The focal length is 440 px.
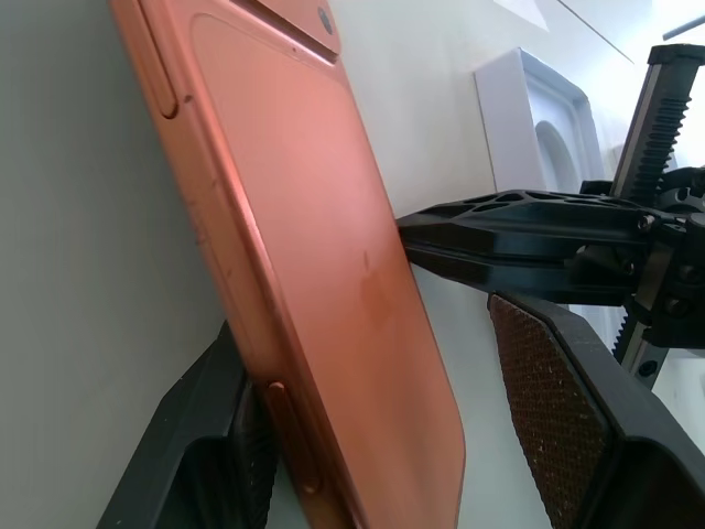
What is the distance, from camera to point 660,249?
0.418 ft

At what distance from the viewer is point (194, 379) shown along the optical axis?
0.068 metres

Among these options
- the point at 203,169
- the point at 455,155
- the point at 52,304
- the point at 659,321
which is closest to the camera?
the point at 203,169

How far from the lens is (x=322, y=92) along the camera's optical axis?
113 millimetres

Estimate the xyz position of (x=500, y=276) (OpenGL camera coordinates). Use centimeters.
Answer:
(4.3, -0.3, -12.8)

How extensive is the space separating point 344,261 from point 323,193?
15 mm

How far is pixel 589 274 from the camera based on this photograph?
0.441ft

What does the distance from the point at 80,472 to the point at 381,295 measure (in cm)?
6.9

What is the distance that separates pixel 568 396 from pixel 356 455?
0.110 ft

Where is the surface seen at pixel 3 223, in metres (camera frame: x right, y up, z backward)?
(-0.061, 0.008, -0.074)

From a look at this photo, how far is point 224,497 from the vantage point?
62mm

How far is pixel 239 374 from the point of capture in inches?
2.65

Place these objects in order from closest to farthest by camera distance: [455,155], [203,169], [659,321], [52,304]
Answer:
[203,169]
[52,304]
[659,321]
[455,155]

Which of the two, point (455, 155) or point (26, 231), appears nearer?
point (26, 231)

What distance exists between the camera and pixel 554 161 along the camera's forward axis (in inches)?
9.98

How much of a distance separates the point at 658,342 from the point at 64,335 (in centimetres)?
15.3

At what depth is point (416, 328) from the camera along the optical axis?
0.396 ft

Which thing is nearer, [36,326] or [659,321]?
[36,326]

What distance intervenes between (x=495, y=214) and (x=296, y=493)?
0.302 feet

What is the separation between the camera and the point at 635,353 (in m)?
0.137

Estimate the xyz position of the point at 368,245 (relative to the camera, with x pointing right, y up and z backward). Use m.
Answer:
(0.004, 0.005, -0.107)

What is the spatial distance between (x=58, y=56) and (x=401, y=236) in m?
0.094
